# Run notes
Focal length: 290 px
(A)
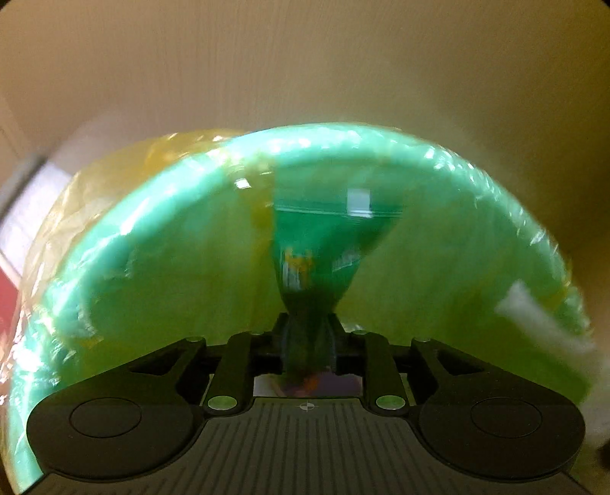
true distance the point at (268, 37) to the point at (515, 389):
18.5 cm.
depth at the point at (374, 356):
8.3 cm.
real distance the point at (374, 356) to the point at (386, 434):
3.5 cm.
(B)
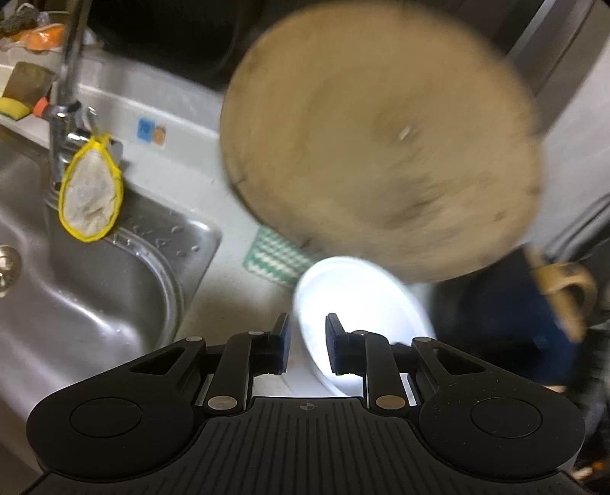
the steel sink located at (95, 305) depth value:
34.2 cm.
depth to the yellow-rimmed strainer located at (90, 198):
23.9 cm.
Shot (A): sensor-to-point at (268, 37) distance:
12.3 cm.
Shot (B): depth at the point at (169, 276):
27.6 cm.
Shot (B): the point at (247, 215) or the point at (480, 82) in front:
The point at (480, 82).
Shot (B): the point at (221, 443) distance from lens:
4.5 cm.
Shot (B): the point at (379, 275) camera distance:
26.2 cm.
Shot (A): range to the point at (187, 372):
7.2 cm.
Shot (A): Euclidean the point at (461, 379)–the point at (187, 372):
7.6 cm.
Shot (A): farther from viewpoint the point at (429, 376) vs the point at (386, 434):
The point at (429, 376).
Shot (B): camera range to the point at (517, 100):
22.3 cm.
